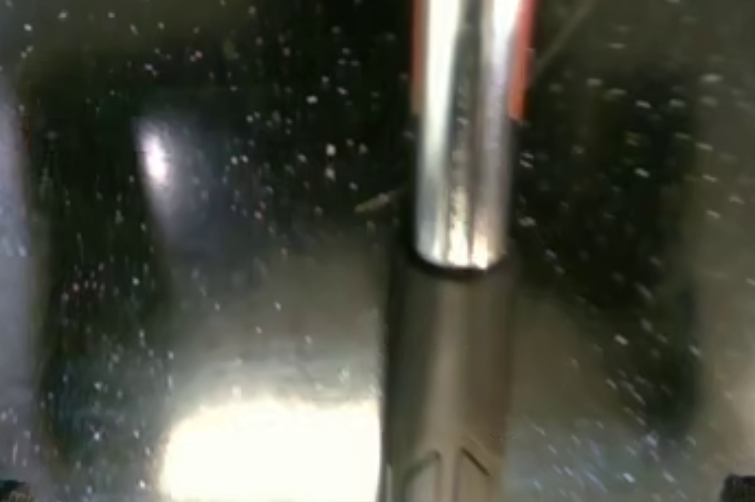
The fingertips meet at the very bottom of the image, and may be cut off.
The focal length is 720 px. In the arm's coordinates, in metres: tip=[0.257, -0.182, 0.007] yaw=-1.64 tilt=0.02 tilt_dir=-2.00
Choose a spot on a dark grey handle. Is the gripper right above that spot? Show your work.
Dark grey handle: pixel (435, 452)
Spot straight below the gripper: (380, 460)
Error right in the image ≈ 0.008 m
Error up in the image ≈ 0.004 m
Image right, in the arm's axes = (cos(yaw), sin(yaw)) = (cos(-1.64), sin(-1.64)) = (-0.069, -0.998)
Image up, in the arm's axes = (-sin(yaw), cos(yaw)) = (0.998, -0.069)
Move = error right * image right + error up * image up = 0.008 * (-0.069, -0.998) + 0.004 * (0.998, -0.069) = (0.003, -0.008) m
New position = tip + move = (0.257, -0.182) + (0.003, -0.008) = (0.260, -0.190) m
Distance to move = sqrt(0.003^2 + (-0.008)^2) = 0.009 m
Lined up (within 0.02 m)? 0.009 < 0.02, so yes
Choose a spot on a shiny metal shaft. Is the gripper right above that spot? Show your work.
Shiny metal shaft: pixel (464, 69)
Spot straight below the gripper: (380, 460)
Error right in the image ≈ 0.009 m
Error up in the image ≈ 0.055 m
Image right, in the arm's axes = (cos(yaw), sin(yaw)) = (cos(-1.64), sin(-1.64)) = (-0.069, -0.998)
Image up, in the arm's axes = (-sin(yaw), cos(yaw)) = (0.998, -0.069)
Move = error right * image right + error up * image up = 0.009 * (-0.069, -0.998) + 0.055 * (0.998, -0.069) = (0.054, -0.013) m
New position = tip + move = (0.257, -0.182) + (0.054, -0.013) = (0.311, -0.195) m
Distance to move = sqrt(0.054^2 + (-0.013)^2) = 0.056 m
Lined up (within 0.02 m)? 0.056 >= 0.02, so no
